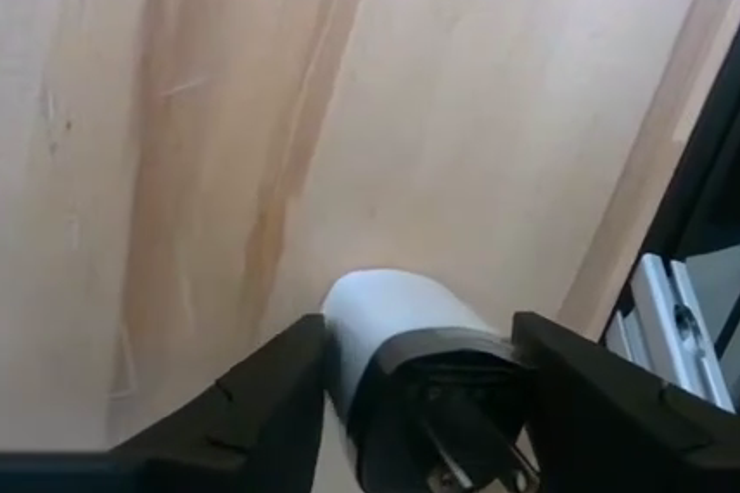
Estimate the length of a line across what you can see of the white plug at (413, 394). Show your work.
Real size ≈ 3.3 cm
Edges: (334, 404), (528, 381)
Size in the image = √((528 − 334)² + (404 − 381)²) = 195 px
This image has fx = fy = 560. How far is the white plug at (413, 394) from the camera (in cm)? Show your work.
Distance = focal length × real size ÷ size in the image = 560 × 3.3 ÷ 195 = 9.5 cm
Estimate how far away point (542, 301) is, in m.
0.144
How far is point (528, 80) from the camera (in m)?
0.117
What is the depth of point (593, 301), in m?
0.152
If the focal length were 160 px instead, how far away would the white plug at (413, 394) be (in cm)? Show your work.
Distance = focal length × real size ÷ size in the image = 160 × 3.3 ÷ 195 = 2.7 cm
